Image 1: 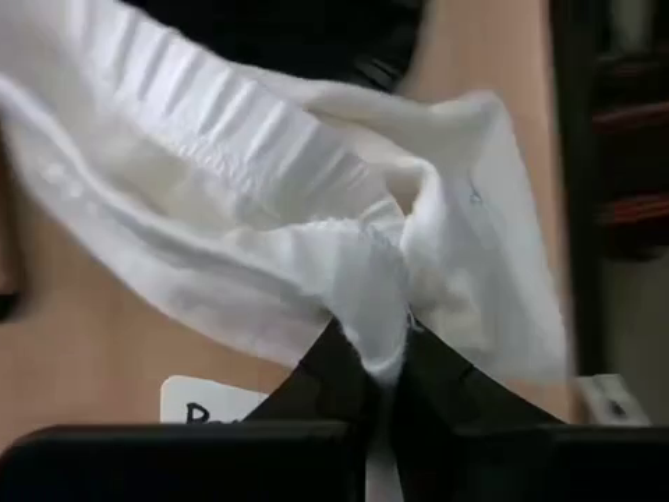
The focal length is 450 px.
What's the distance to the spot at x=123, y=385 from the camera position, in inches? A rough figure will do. 8 in
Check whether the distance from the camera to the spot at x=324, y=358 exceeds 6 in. no
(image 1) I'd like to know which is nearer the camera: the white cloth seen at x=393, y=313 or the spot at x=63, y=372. the white cloth seen at x=393, y=313
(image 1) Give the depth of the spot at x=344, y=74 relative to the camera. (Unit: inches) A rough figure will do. 7 in
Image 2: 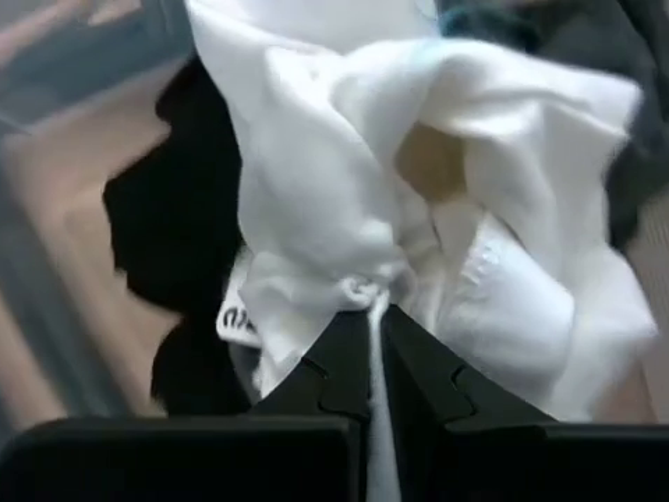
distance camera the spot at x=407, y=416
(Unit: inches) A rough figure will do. 3 in
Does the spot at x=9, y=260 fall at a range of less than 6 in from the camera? no
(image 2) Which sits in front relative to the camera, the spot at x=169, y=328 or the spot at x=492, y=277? the spot at x=492, y=277
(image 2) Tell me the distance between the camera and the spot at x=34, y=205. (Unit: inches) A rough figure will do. 8 in
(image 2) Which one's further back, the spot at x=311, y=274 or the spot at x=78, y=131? the spot at x=78, y=131
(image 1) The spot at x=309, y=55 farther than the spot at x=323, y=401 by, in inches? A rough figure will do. 5 in
